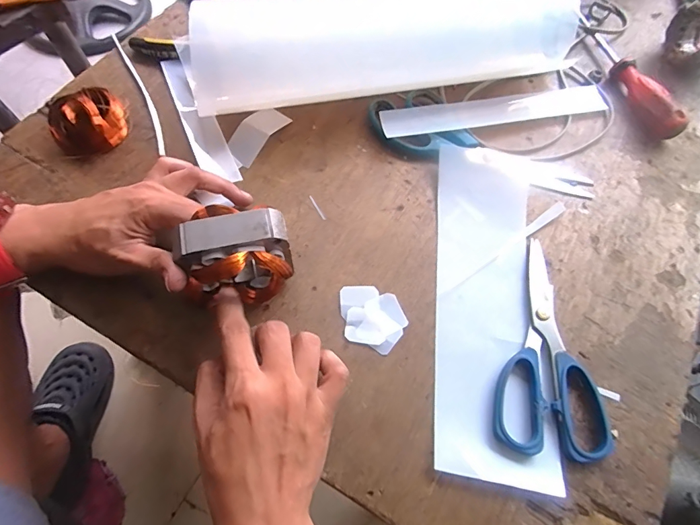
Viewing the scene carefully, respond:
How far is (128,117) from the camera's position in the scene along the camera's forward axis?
411 mm

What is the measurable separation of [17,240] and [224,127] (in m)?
0.20

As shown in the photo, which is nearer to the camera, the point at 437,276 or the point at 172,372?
the point at 172,372

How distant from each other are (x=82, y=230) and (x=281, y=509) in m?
0.24

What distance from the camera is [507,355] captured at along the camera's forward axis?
1.086 feet

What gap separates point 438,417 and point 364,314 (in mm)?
96

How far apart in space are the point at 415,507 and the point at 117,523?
0.64m

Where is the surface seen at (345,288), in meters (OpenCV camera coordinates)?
(-0.003, 0.022, 0.351)

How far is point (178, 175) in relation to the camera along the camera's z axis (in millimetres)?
346

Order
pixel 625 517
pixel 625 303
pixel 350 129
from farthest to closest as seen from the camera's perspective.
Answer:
1. pixel 350 129
2. pixel 625 303
3. pixel 625 517

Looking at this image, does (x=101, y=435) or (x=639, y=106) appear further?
(x=101, y=435)

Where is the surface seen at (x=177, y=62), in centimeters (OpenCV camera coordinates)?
(-18.9, -21.9, 44.6)

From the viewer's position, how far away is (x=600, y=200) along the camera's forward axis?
1.328 ft

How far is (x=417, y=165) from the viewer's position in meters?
0.41

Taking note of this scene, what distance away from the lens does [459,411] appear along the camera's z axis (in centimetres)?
31.3

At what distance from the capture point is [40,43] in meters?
1.36

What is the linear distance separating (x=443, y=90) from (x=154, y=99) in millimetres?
313

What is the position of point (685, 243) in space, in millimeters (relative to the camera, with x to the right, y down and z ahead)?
(319, -18, 390)

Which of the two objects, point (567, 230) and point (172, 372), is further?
point (567, 230)

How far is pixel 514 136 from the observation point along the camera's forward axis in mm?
429

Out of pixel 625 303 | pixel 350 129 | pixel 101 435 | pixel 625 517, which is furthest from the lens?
pixel 101 435

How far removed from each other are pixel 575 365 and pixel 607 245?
0.434 ft

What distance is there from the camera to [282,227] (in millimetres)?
292
